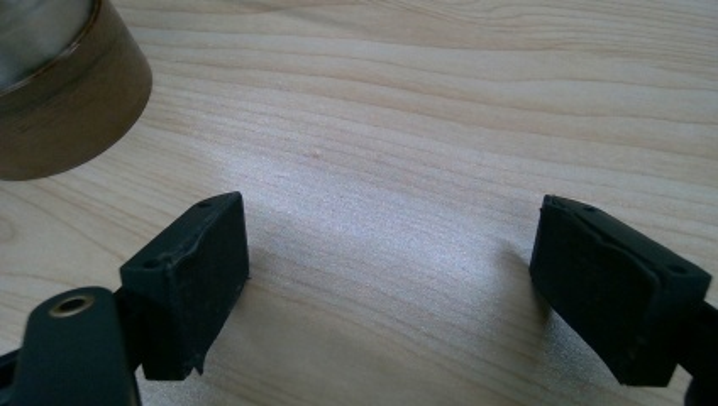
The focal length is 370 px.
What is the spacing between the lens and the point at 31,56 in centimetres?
9.2

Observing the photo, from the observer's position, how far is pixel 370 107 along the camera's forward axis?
0.423 feet

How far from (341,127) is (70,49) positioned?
0.08m

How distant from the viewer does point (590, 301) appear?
7.2 centimetres

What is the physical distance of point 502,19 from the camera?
0.493 feet

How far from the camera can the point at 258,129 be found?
125 millimetres

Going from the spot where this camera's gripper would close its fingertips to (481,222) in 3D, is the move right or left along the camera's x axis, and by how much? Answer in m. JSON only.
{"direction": "right", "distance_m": 0.028}

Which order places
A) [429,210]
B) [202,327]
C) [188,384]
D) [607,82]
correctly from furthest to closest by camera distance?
[607,82], [429,210], [188,384], [202,327]

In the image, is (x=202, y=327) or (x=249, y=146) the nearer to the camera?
(x=202, y=327)

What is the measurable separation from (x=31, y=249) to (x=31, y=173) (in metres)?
0.03

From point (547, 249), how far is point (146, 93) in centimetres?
13.6

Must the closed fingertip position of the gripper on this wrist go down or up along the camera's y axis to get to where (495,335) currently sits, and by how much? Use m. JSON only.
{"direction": "down", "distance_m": 0.028}

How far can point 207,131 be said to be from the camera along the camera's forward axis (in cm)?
12.4

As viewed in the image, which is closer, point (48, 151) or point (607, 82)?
point (48, 151)

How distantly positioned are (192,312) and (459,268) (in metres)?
0.07

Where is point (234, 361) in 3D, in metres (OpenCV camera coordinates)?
(-0.031, 0.040, 0.092)

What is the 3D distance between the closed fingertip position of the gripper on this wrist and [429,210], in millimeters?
13

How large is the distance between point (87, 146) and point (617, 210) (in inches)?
6.50

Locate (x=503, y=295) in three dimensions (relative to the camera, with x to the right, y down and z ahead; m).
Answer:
(0.039, 0.025, 0.099)

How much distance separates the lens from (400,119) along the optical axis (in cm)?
12.7

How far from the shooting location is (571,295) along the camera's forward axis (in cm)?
7.7

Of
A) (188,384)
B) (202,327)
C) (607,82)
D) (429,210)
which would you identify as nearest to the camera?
(202,327)

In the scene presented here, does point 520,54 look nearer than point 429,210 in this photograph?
No

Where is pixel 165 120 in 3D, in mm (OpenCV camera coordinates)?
(-67, -28, 126)

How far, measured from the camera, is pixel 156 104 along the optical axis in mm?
130

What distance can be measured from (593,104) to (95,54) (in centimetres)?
16.2

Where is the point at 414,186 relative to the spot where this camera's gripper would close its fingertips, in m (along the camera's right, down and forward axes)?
(0.008, -0.011, 0.002)
